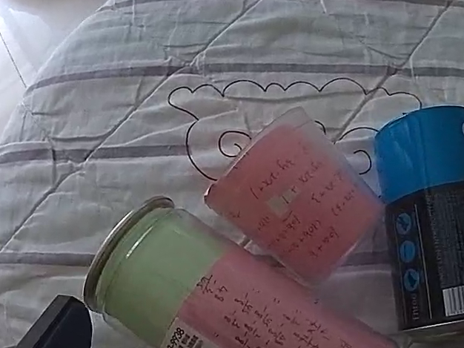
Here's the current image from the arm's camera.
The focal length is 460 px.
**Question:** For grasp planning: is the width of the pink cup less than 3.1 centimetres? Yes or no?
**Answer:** No

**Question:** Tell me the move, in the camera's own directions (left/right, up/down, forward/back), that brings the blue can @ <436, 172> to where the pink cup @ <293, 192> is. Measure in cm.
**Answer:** Left 7.0 centimetres, then down 0.9 centimetres, then back 0.6 centimetres

